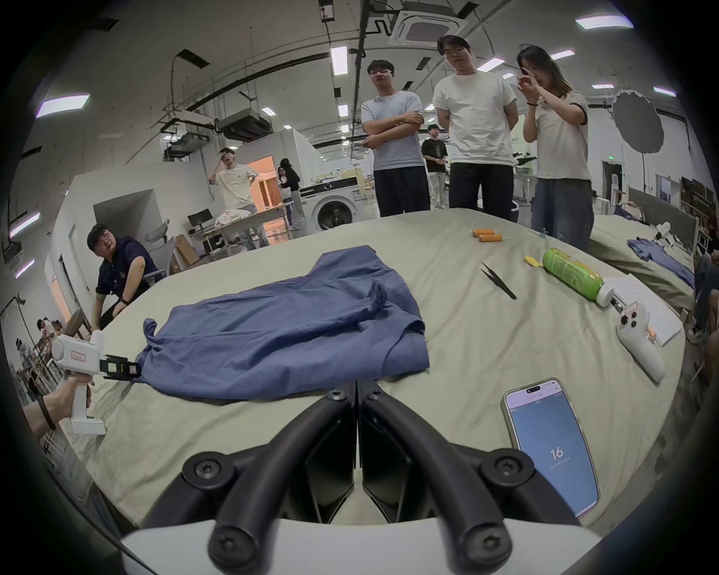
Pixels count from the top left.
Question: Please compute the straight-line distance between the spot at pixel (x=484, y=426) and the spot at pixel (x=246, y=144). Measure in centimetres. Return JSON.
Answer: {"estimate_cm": 804.7}

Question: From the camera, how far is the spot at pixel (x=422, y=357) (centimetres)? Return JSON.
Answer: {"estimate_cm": 22.8}

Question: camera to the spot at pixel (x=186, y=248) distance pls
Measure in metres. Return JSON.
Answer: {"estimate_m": 4.442}

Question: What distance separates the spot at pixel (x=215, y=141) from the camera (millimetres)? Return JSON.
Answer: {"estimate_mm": 4551}

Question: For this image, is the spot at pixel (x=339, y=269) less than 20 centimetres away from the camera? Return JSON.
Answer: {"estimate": false}

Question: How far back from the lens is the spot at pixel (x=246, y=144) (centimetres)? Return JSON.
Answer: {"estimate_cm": 531.0}

